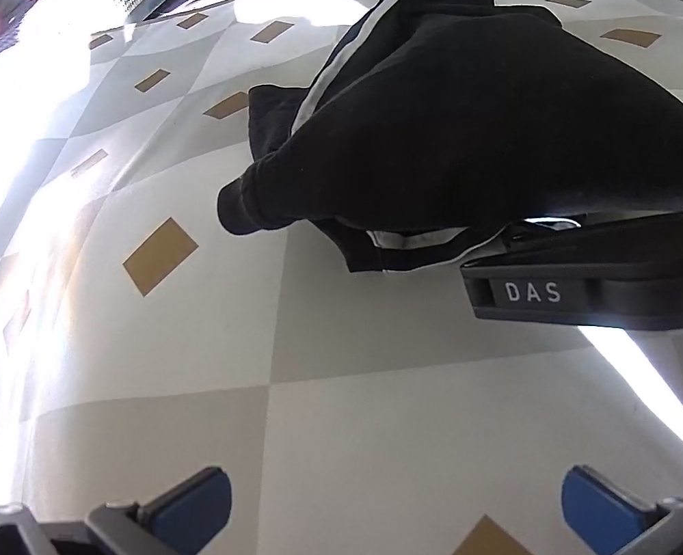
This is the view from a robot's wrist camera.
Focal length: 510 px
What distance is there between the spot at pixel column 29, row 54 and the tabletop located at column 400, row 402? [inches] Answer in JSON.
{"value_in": 33.2}
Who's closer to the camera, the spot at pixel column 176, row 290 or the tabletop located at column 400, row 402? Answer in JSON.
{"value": "tabletop located at column 400, row 402"}
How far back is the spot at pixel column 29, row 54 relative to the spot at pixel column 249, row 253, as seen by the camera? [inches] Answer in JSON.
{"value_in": 15.9}
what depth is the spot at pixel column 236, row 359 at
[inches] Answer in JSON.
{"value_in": 8.8}
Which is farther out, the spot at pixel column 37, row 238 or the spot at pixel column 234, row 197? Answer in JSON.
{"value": "spot at pixel column 37, row 238"}
